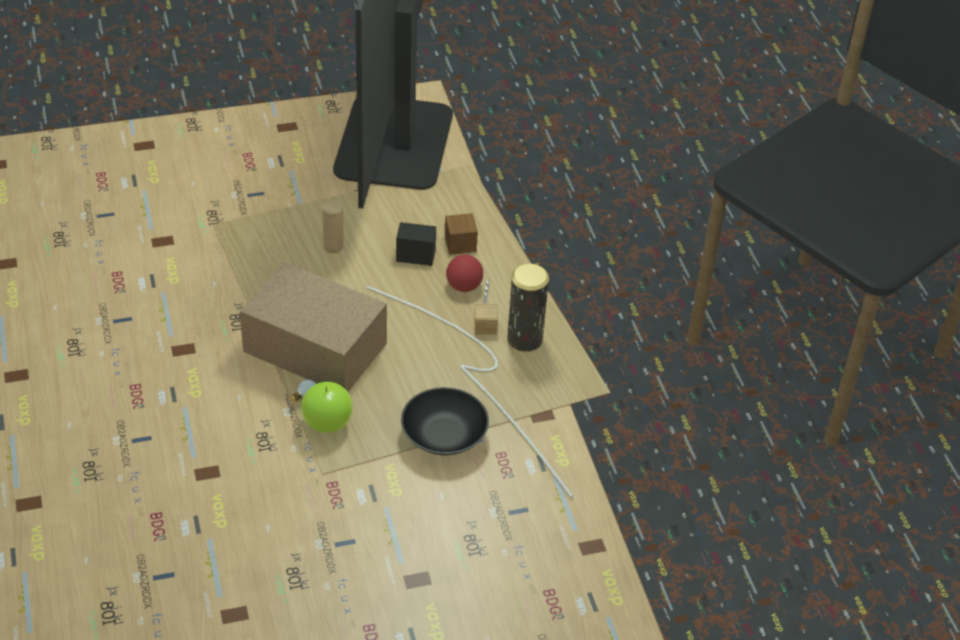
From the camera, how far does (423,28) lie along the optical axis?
4422 mm

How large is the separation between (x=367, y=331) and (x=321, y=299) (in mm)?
86

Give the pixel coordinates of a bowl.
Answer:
[444, 420]

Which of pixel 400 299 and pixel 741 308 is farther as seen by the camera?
pixel 741 308

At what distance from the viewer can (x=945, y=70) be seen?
3280 millimetres

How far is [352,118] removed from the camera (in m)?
2.812

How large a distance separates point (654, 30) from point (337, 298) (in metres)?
2.278

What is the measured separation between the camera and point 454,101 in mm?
4210

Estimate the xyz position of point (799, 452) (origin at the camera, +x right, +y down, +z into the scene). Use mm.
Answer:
(651, 270, 3444)

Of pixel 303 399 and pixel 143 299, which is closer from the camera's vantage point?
pixel 303 399

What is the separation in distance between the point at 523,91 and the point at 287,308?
78.02 inches

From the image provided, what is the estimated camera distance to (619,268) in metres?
3.807

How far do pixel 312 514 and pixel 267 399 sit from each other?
8.53 inches

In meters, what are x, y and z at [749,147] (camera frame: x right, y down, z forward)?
(0.659, -0.422, 4.130)

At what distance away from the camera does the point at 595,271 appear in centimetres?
379.7

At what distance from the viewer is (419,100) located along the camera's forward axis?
285.3 cm

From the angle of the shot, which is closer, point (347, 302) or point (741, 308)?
point (347, 302)

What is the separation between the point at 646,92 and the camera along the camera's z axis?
4.268 m
